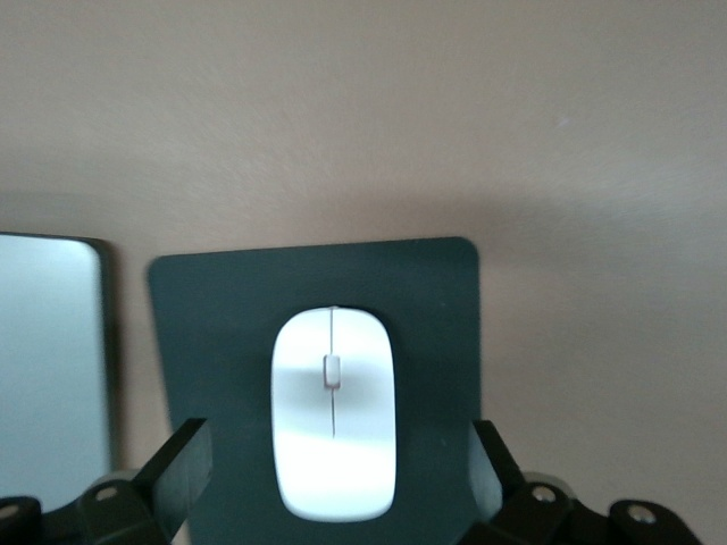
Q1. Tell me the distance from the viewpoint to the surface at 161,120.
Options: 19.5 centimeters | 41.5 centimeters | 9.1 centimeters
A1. 19.5 centimeters

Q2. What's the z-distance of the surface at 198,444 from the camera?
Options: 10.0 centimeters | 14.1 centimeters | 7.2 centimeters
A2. 14.1 centimeters

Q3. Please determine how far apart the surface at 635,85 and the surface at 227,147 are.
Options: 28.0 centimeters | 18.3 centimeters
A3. 18.3 centimeters

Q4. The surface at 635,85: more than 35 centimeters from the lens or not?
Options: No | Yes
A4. No

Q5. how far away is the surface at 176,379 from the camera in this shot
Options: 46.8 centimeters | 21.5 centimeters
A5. 21.5 centimeters

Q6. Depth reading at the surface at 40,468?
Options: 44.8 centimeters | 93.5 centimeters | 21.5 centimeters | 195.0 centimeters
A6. 21.5 centimeters

